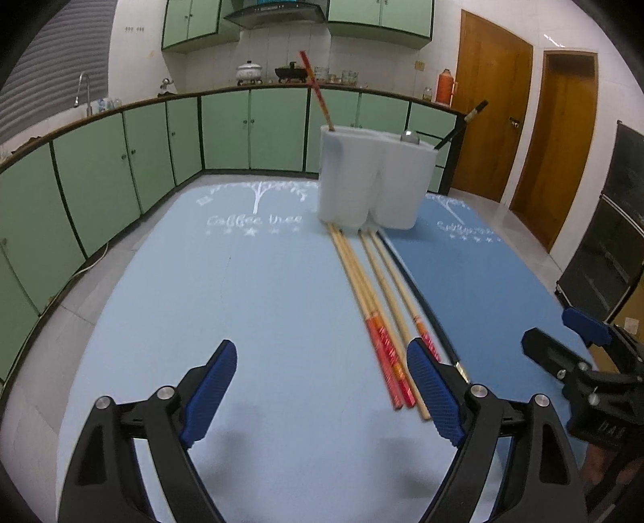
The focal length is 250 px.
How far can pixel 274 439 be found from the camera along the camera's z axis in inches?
4.90

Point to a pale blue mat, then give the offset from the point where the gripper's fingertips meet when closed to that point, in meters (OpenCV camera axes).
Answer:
(242,306), offset (-0.069, -0.007, 0.074)

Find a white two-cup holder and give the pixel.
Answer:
[374, 181]

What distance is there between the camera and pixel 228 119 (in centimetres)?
160.2

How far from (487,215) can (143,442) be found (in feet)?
7.960

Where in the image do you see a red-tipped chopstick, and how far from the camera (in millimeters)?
(318, 93), 212 millimeters

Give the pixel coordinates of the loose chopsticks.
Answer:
(374, 306)

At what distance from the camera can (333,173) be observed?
0.272m

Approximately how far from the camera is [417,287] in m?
0.242

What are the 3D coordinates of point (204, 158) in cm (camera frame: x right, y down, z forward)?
(-104.2, -102.3, 183.7)

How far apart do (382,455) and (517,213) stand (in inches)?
115.88

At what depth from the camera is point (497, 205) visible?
210.0 cm

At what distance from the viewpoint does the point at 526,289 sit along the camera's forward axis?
25.7 centimetres

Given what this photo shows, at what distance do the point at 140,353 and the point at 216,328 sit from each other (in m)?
0.073

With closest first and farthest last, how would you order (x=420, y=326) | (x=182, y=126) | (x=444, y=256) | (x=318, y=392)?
(x=318, y=392)
(x=420, y=326)
(x=444, y=256)
(x=182, y=126)

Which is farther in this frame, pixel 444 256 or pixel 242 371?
pixel 444 256

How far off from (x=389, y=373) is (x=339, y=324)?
0.192ft

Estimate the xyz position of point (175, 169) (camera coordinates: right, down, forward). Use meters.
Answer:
(-1.110, -0.792, 1.508)

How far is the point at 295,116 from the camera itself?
1563 mm

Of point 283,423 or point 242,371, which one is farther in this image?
point 242,371

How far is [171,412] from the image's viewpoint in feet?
0.196
